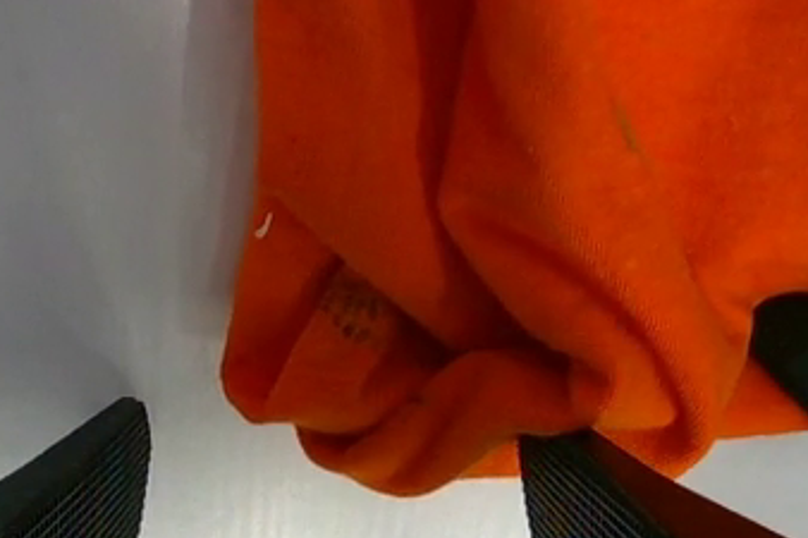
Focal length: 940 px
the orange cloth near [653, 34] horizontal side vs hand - Right.
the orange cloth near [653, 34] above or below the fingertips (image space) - Above.
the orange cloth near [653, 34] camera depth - 12.9 centimeters.
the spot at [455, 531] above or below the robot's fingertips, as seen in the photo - Below.
